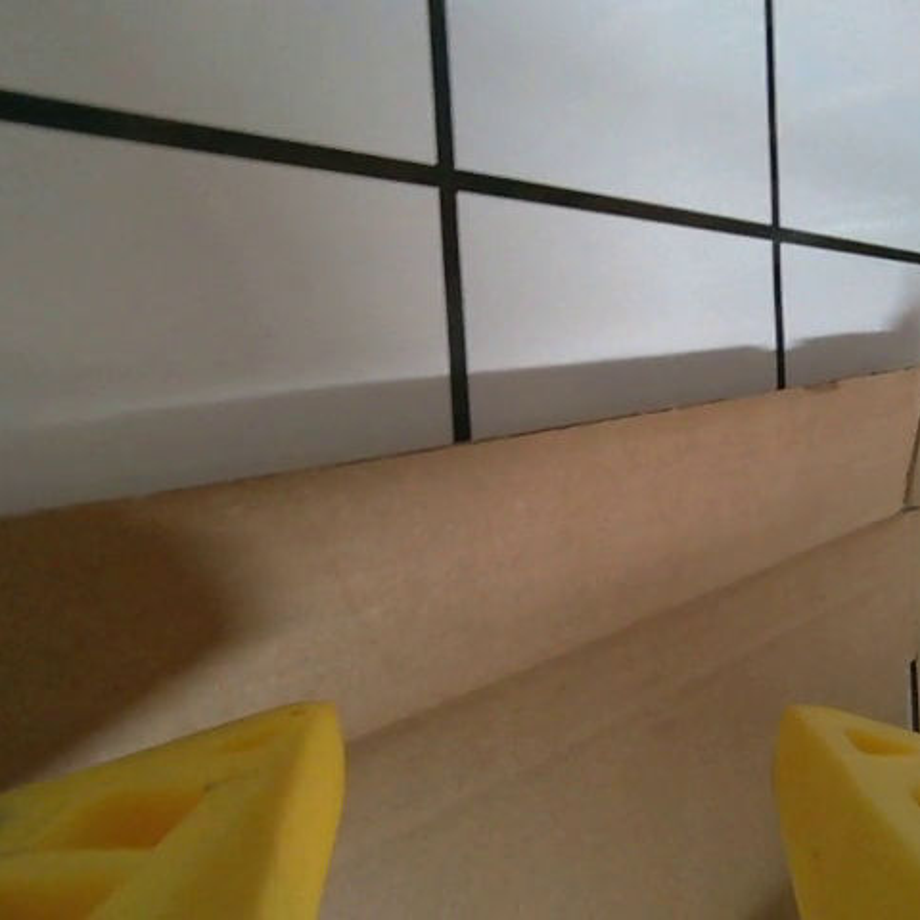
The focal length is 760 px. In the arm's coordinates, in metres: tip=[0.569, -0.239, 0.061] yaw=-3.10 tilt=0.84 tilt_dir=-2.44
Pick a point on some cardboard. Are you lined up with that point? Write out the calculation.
Cardboard: at (560, 631)
Where the gripper would land if it went straight down: (399, 678)
Offset right in the picture ≈ 0.035 m
Offset up in the picture ≈ 0.003 m
Picture right, in the arm's axes = (cos(yaw), sin(yaw)) = (cos(-3.10), sin(-3.10)) = (-0.999, -0.042)
Picture up, in the arm's axes = (-sin(yaw), cos(yaw)) = (0.042, -0.999)
Move = offset right · picture right + offset up · picture up = 0.035 · (-0.999, -0.042) + 0.003 · (0.042, -0.999) = (-0.035, -0.004) m
Target = tip + move = (0.569, -0.239) + (-0.035, -0.004) = (0.534, -0.243) m
Distance to move = √((-0.035)² + (-0.004)²) = 0.035 m
Lined up (within 0.02 m)? 0.035 ≥ 0.02, so no
